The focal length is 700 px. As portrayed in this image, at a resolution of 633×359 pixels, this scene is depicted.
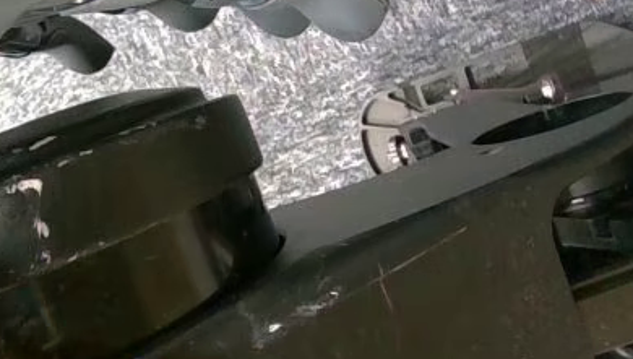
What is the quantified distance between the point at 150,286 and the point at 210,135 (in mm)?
38

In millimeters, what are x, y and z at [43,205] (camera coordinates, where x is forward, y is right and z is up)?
(123, -50, -5)

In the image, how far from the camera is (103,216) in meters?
0.13

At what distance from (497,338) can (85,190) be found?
12.1 centimetres

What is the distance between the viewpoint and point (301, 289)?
0.515 ft

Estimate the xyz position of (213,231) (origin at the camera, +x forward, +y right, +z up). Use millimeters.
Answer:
(154, -23, -12)

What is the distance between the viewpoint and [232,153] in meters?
0.17

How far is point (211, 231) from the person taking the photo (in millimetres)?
153

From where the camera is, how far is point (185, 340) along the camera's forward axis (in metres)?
0.14

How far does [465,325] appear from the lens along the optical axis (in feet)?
0.62

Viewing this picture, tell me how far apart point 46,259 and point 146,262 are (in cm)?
2.2

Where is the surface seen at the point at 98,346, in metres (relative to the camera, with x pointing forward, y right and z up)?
(0.132, -0.043, -0.033)

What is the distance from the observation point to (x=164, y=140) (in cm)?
14.5

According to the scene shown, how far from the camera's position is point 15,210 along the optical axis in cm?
12.0

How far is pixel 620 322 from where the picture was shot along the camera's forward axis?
0.768ft
